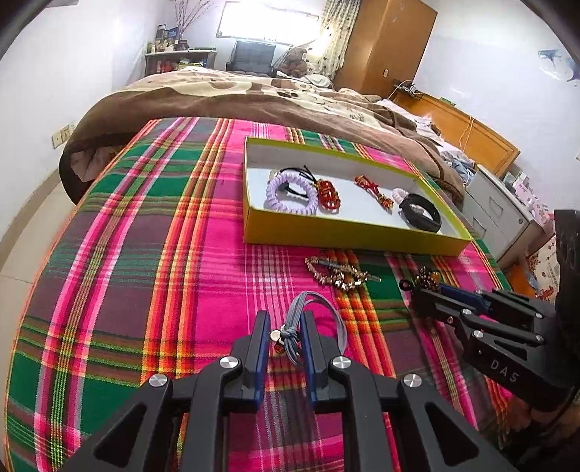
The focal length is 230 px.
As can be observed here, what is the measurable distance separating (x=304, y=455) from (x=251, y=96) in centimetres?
93.6

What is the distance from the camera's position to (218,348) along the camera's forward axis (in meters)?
0.117

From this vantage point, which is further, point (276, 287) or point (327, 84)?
point (327, 84)

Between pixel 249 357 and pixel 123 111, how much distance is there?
80.1 centimetres

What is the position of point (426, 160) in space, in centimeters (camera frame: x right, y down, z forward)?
(60.1, -34.9, 87.2)

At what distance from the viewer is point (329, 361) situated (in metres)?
0.072

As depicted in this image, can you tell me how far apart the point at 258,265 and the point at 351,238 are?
82 millimetres

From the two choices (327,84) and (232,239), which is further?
(327,84)

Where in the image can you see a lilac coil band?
(289, 192)

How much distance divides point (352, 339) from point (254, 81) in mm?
1429

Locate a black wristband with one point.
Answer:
[421,211]

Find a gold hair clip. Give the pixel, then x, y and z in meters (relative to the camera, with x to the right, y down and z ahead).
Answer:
(338, 272), at (0.038, 0.029, 0.181)

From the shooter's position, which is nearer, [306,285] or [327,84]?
[306,285]

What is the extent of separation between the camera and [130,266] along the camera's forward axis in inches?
5.40

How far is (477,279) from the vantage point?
240mm

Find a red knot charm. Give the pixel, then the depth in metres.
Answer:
[329,195], 0.243 metres

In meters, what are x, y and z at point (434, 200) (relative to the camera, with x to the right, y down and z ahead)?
(0.222, -0.059, 0.307)

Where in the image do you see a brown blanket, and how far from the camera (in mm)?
(250, 93), 766 mm

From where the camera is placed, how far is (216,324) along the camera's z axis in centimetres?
12.8

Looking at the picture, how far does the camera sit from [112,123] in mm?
503

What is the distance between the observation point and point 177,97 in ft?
2.066

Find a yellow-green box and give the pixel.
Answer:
(342,234)

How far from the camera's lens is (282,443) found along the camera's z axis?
85mm
